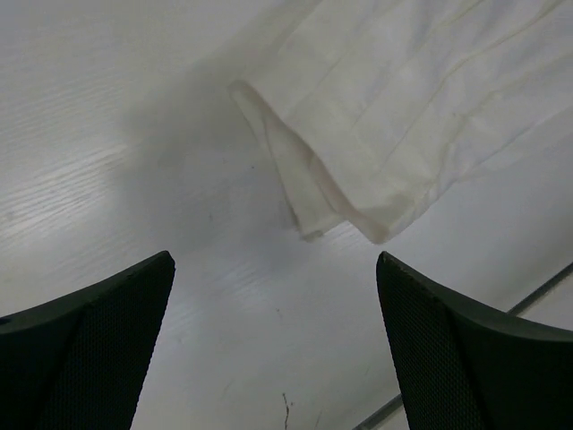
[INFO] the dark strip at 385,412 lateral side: Right.
